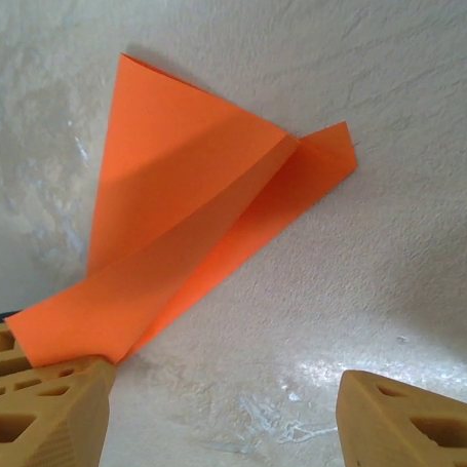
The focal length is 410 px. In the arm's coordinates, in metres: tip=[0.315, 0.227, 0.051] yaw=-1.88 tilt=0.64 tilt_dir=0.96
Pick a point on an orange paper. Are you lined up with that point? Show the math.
Orange paper: at (203, 180)
Where the gripper would land if lowered vertically: (297, 324)
Gap right in the picture ~ -0.033 m
Gap up in the picture ~ 0.042 m
Picture right, in the arm's axes = (cos(yaw), sin(yaw)) = (cos(-1.88), sin(-1.88)) = (-0.304, -0.953)
Picture up, in the arm's axes = (-sin(yaw), cos(yaw)) = (0.953, -0.304)
Move = gap right * picture right + gap up * picture up = -0.033 * (-0.304, -0.953) + 0.042 * (0.953, -0.304) = (0.050, 0.019) m
New position = tip + move = (0.315, 0.227) + (0.050, 0.019) = (0.365, 0.246) m
Distance to move = sqrt(0.050**2 + 0.019**2) = 0.053 m
Lined up (within 0.02 m)? 0.053 >= 0.02, so no
